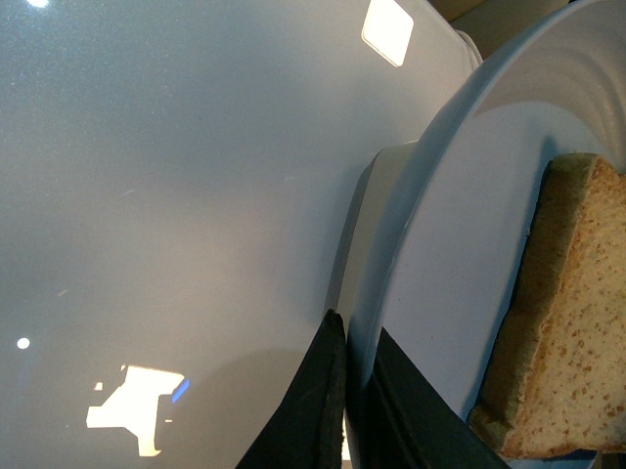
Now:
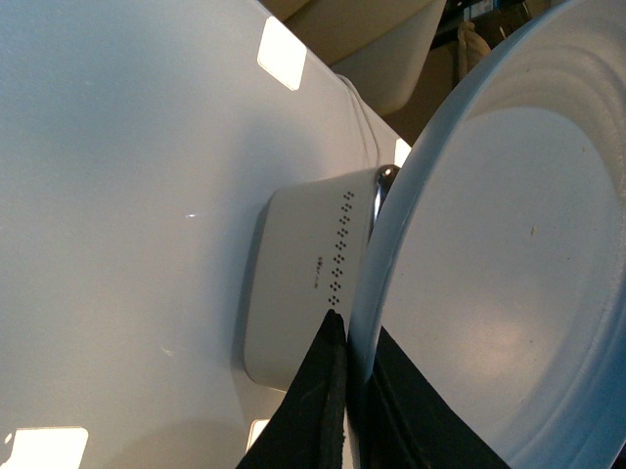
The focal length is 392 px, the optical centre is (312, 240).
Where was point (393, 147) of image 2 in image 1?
hidden
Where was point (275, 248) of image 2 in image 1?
[376, 208]
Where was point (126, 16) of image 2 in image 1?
out of view
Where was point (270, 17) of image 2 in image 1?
out of view
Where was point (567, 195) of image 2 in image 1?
out of view
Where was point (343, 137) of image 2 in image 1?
hidden
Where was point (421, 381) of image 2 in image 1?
on the gripper
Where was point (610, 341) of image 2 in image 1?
out of view
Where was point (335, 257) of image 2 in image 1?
hidden
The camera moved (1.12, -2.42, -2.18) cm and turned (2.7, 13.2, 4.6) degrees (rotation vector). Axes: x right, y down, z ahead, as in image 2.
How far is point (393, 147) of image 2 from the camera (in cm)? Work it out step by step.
Match in image 1: hidden, so can't triangulate
Depth by eye ≈ 75.1 cm
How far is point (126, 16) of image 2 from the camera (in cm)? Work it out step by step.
Match in image 1: out of view, so can't triangulate
Depth by eye ≈ 39.3 cm
